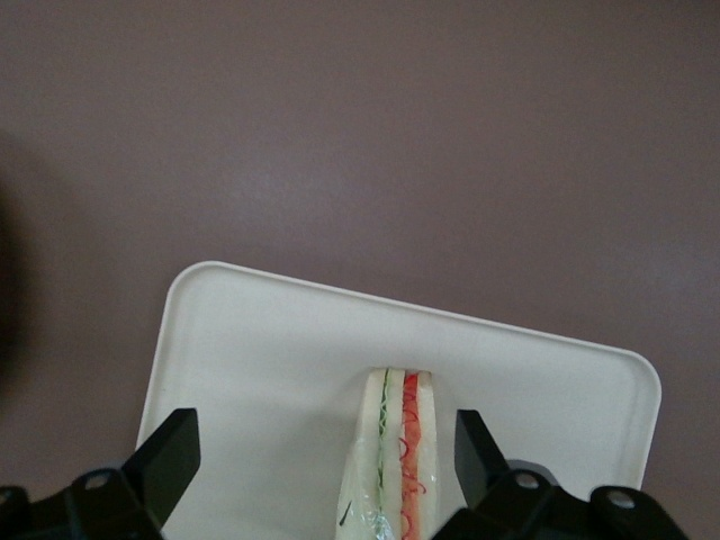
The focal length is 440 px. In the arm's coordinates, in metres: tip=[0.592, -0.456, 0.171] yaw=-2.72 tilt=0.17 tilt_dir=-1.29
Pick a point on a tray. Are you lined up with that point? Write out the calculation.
Tray: pixel (259, 348)
Where the gripper would land: (340, 346)
Offset right in the image ≈ -0.062 m
Offset up in the image ≈ -0.001 m
Image right, in the arm's axes = (cos(yaw), sin(yaw)) = (cos(-2.72), sin(-2.72)) = (-0.912, -0.409)
Image up, in the arm's axes = (-sin(yaw), cos(yaw)) = (0.409, -0.912)
Move = offset right * image right + offset up * image up = -0.062 * (-0.912, -0.409) + (-0.001) * (0.409, -0.912) = (0.056, 0.026) m
Goal = tip + move = (0.592, -0.456) + (0.056, 0.026) = (0.648, -0.430) m
Length of the move = sqrt(0.056^2 + 0.026^2) = 0.062 m
Lined up (within 0.02 m)? 0.062 >= 0.02, so no
